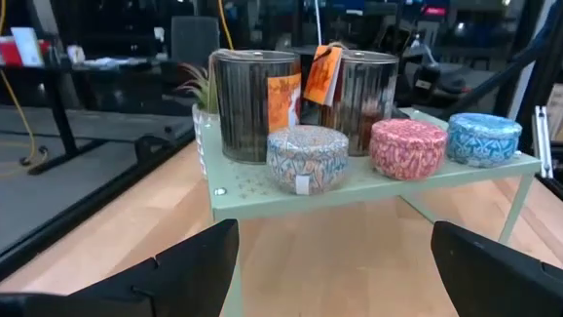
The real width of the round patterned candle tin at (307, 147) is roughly 2.3in.
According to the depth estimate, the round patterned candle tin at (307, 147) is 8.6in from the camera.
